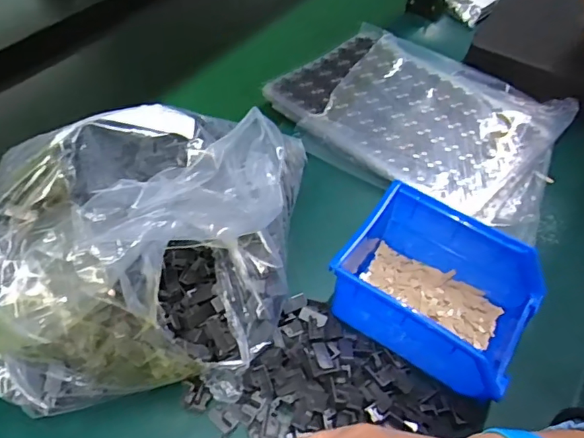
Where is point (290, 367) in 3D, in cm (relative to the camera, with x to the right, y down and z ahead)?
(-0.1, 10.4, 36.2)

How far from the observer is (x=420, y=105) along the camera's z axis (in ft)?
1.843

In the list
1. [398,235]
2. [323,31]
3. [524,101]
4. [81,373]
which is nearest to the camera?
[81,373]

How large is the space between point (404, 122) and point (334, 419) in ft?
1.048

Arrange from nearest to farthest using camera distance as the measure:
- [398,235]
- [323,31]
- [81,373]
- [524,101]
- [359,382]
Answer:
[81,373] < [359,382] < [398,235] < [524,101] < [323,31]

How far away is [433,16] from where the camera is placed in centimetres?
69.4

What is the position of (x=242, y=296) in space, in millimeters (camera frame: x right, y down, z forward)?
(-33, 52, 348)

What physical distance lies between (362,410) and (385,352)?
5.2 centimetres

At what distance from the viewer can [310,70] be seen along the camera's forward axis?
595 mm

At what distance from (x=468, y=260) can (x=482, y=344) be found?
67 mm

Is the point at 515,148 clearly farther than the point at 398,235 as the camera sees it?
Yes

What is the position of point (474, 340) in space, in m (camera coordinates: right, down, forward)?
(0.142, 0.094, 0.401)

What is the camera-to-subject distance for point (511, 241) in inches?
15.20

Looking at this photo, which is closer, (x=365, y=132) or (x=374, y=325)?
(x=374, y=325)

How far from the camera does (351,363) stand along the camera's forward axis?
0.367 meters

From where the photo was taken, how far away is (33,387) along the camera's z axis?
1.062ft

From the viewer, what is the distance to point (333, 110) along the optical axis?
1.804ft

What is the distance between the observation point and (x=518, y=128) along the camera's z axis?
53.2cm

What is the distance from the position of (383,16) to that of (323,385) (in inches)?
22.00

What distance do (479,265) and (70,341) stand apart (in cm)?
30.6

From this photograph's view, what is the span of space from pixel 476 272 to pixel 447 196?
8.7 cm

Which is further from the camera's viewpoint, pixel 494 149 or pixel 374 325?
pixel 494 149

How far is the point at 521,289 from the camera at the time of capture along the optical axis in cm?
40.1
